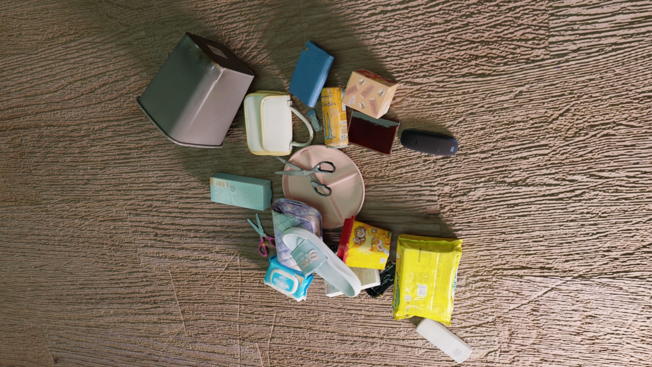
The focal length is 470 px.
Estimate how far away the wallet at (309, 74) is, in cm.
112.0
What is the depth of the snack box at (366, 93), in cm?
107.6
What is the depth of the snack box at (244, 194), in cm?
130.9
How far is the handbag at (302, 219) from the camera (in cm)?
125.4
